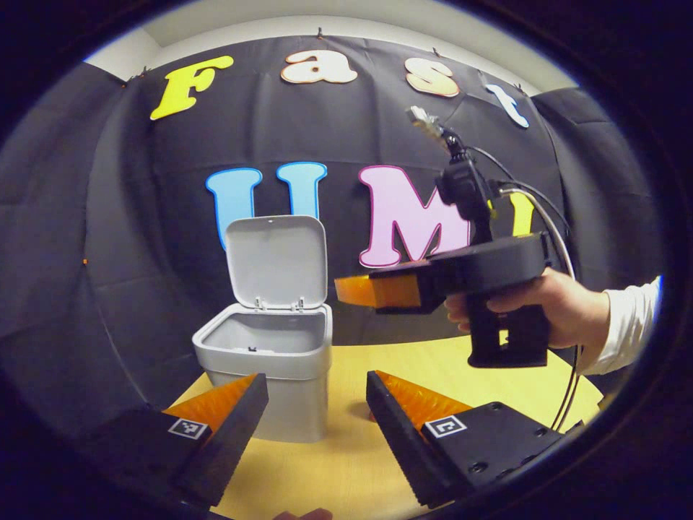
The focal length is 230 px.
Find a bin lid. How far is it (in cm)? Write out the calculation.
Pixel: (276, 244)
Edge pixels: (227, 264), (326, 260)
Apparent span = √((326 - 227)² + (264 - 260)²) = 99 px
Actual span ≈ 19.6 cm
Depth = focal length × actual span / apparent span = 230 × 19.6 / 99 = 45.5 cm
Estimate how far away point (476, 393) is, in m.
0.405
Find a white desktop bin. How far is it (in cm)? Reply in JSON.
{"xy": [267, 336], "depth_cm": 48.5}
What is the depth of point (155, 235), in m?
0.613
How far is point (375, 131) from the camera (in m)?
0.531
